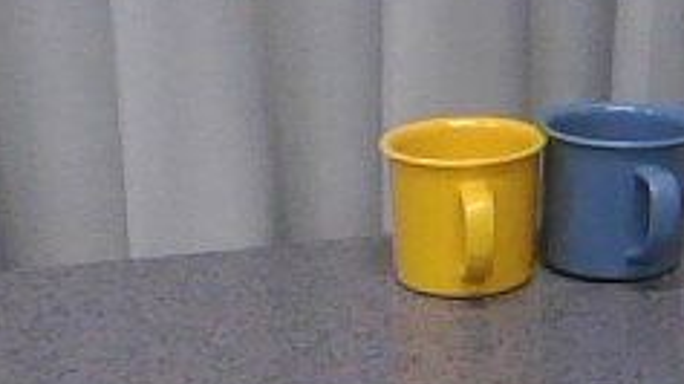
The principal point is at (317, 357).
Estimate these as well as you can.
What is the 3D position of the yellow mug relative to the camera, given as x, y, z in centimeters with axes x right, y down, z forward? (6.6, -8.1, 62.8)
